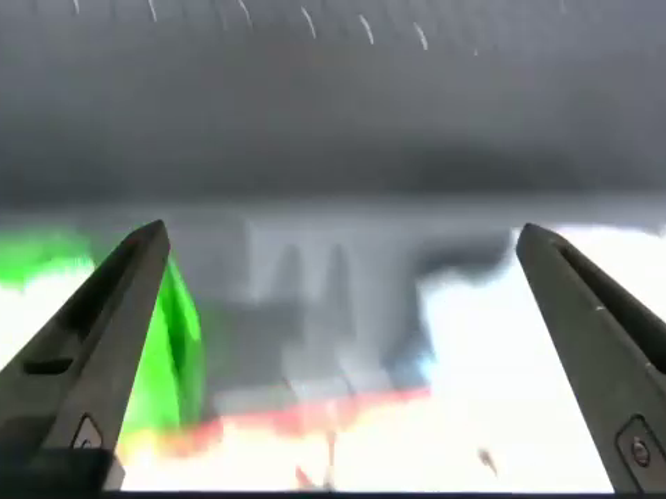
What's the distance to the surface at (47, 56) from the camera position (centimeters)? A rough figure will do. roughly 31 cm
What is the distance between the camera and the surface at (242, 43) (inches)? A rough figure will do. roughly 14 in
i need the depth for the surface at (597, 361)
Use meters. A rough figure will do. roughly 0.09 m
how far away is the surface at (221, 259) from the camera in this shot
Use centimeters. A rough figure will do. roughly 29 cm
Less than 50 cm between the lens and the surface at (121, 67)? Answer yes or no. yes
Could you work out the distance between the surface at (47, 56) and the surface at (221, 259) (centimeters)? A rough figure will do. roughly 19 cm
